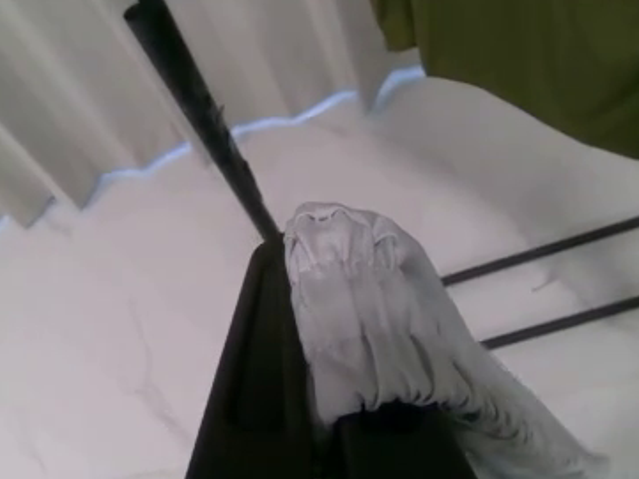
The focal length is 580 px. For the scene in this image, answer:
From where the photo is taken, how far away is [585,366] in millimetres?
956

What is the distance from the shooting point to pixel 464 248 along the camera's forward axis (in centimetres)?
112.1

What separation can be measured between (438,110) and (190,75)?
88.1 centimetres

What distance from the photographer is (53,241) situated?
1434mm

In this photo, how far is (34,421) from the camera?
1140mm

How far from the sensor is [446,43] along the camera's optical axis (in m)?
0.70

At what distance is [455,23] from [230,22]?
0.68 meters

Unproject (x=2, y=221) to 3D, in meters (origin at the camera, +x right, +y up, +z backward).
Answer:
(-0.880, 0.051, -1.509)

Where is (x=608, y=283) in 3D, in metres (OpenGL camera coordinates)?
(0.477, -0.076, -1.015)

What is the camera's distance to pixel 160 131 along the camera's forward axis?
1.41 meters

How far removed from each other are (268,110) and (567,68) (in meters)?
0.91

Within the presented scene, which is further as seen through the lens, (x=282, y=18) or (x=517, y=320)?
(x=282, y=18)

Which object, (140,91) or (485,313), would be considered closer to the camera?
(485,313)

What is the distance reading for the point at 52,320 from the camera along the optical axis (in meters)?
1.29

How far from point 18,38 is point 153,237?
0.52m

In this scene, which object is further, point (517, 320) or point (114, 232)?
point (114, 232)

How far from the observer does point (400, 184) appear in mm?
1250

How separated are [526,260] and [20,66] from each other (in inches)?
43.92

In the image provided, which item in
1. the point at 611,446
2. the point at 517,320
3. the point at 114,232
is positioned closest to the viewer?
the point at 611,446

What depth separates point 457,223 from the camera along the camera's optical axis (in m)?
1.16

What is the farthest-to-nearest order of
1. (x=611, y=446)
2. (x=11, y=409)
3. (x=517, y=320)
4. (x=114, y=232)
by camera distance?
(x=114, y=232) → (x=11, y=409) → (x=517, y=320) → (x=611, y=446)

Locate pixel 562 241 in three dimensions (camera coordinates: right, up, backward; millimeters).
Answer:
(425, -5, -1072)

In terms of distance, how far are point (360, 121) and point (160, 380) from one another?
2.453ft
